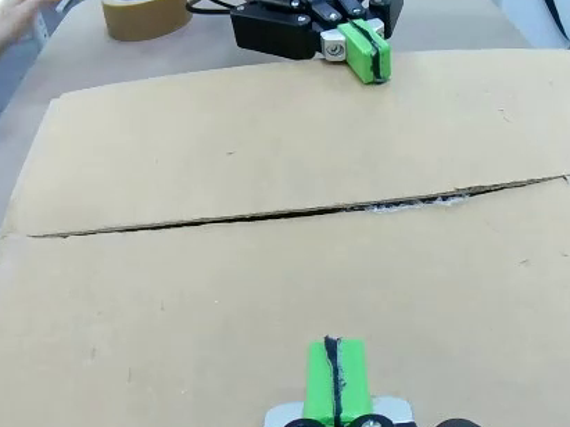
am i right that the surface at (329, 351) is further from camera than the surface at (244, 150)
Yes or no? no
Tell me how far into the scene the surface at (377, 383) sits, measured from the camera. ~156 millimetres
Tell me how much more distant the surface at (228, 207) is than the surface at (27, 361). ~50 millimetres
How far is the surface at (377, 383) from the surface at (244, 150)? ~135 millimetres
